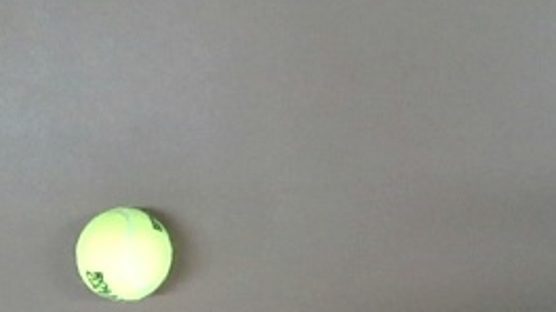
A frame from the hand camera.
Question: the tennis ball @ (x=125, y=251), width
Answer: My estimate is 2.6 in.

Question: Looking at this photo, what's the depth of the tennis ball @ (x=125, y=251)?
Answer: It's roughly 22.6 in from the lens.

